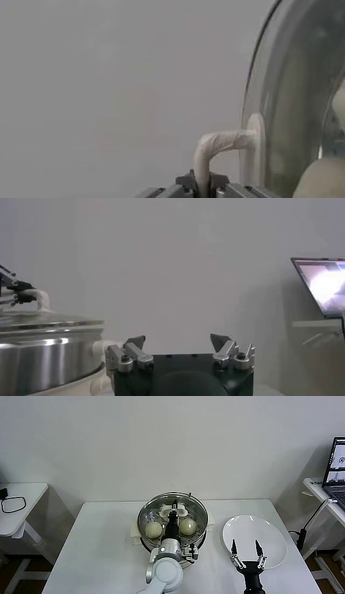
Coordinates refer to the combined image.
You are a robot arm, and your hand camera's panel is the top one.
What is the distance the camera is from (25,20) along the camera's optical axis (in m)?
0.45

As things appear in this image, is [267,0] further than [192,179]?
Yes

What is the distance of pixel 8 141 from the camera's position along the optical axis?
1.474 feet

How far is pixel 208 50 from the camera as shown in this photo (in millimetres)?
461

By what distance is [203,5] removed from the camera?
18.07 inches

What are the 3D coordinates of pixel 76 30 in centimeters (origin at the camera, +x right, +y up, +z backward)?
(-14.8, 10.6, -45.2)

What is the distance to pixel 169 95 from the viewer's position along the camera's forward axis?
0.46 metres

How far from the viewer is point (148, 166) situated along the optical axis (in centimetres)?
45.8

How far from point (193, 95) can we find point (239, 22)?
0.14 m

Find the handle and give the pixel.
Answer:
(217, 144)

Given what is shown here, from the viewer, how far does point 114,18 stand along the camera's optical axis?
45.4 cm

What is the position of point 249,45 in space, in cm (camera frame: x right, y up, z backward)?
(12.6, 8.6, -46.2)

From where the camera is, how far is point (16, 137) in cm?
45.0

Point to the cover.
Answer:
[287, 73]

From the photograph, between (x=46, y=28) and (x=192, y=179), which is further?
(x=46, y=28)

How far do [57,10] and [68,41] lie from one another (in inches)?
1.92

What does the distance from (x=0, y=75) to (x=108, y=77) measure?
0.534ft

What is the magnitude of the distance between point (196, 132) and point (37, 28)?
29.5cm

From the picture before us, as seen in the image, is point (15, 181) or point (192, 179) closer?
point (192, 179)
